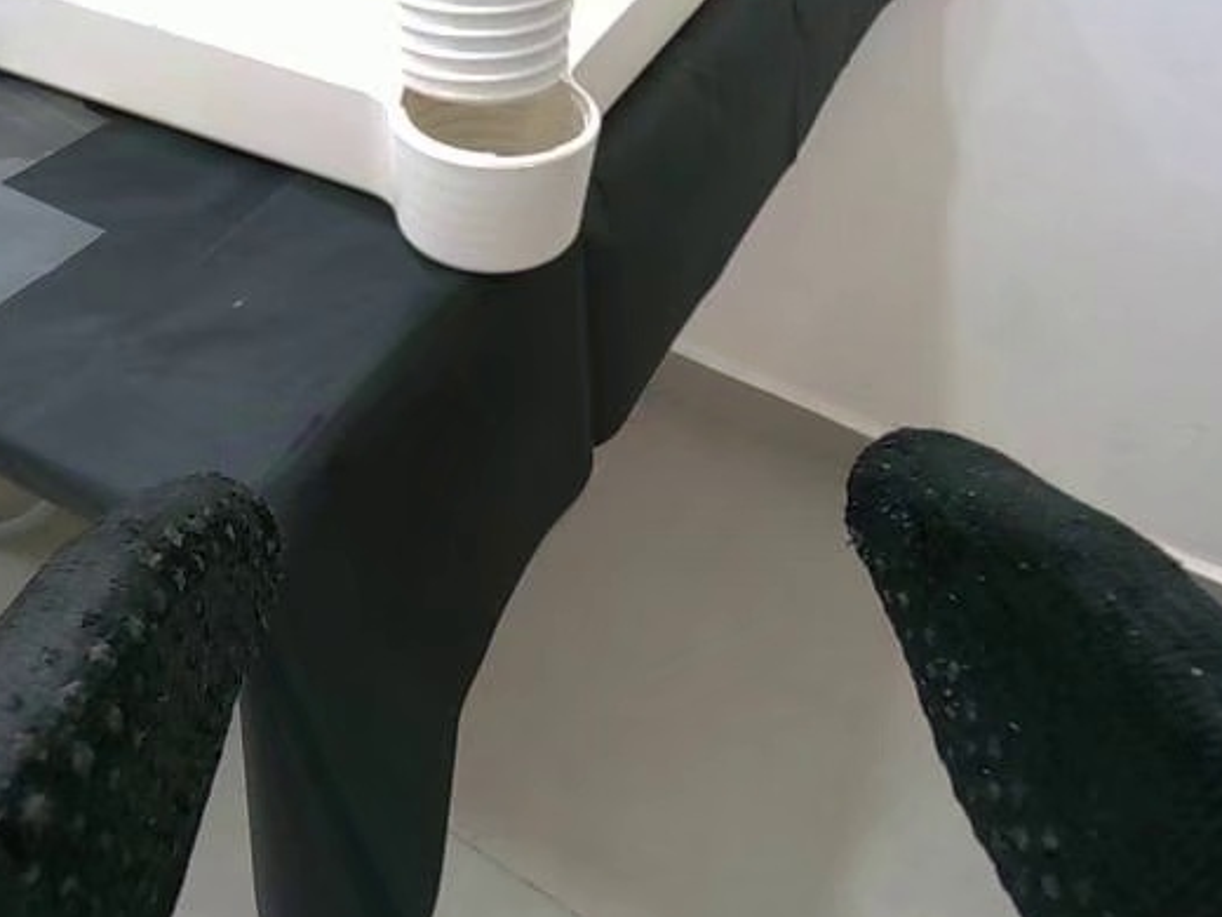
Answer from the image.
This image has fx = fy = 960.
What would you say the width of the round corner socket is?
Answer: 5.3 centimetres, roughly.
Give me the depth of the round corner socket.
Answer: Its depth is about 24.3 centimetres.
